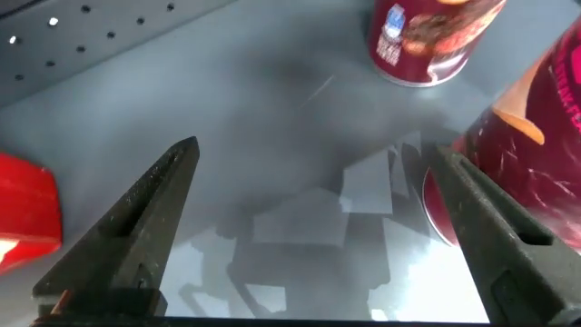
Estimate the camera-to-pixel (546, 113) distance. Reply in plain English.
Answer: About 8.2 centimetres from the camera.
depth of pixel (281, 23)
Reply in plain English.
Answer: Maybe 21.9 centimetres.
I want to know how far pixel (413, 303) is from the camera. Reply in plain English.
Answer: 14.9 centimetres or so.
